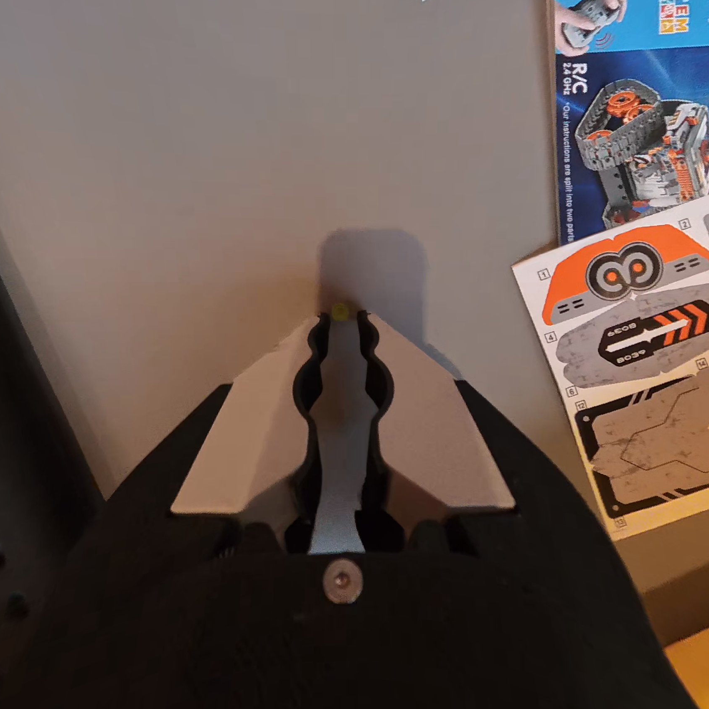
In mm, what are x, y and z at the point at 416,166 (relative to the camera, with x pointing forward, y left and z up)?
(155, -29, 87)

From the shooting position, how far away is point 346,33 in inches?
6.09

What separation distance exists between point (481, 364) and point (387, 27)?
163mm

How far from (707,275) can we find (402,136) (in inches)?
5.93

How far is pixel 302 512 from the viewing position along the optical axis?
76mm

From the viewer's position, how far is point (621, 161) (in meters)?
0.152

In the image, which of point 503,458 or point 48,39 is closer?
point 503,458

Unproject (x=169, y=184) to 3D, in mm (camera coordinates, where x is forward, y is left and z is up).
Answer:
(155, 87, 80)

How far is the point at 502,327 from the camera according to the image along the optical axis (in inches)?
6.13

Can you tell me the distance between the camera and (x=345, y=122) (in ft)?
0.509

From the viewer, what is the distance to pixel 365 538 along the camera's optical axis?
6.14 inches

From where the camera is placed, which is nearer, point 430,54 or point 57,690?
point 57,690

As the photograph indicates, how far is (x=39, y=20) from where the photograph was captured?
15.5cm

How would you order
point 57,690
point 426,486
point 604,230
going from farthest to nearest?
point 604,230
point 426,486
point 57,690

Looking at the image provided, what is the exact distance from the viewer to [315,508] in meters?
0.146

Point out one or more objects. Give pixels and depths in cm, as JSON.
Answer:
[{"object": "blue booklet", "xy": [651, 97], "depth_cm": 15.1}, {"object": "sticker sheet", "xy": [642, 358], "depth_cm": 15.3}]

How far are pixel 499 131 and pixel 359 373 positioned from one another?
12.9 centimetres

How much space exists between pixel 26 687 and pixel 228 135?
0.184 meters
